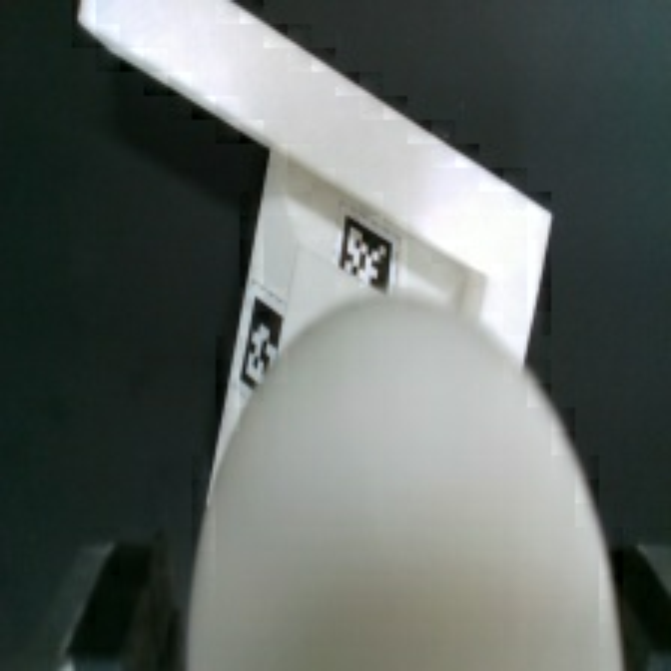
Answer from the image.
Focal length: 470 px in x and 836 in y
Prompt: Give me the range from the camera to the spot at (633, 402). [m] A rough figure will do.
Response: 0.22m

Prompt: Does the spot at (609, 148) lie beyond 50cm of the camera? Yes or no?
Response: no

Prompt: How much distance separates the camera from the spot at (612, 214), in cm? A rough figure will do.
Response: 21cm

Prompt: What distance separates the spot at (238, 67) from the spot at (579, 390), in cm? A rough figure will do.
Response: 17cm

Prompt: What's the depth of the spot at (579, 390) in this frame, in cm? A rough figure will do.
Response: 22cm

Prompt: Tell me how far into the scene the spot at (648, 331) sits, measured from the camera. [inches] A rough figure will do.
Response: 9in

